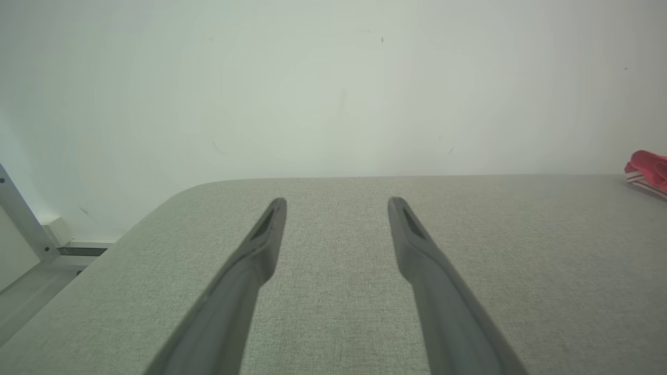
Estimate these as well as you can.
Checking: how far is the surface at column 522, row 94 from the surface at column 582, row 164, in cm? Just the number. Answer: 27.9
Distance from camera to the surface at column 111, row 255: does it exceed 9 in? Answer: yes
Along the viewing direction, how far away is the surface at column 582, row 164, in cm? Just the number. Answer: 65.7
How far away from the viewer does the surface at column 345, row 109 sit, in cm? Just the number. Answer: 61.3
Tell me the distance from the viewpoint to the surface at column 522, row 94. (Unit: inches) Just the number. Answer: 23.1
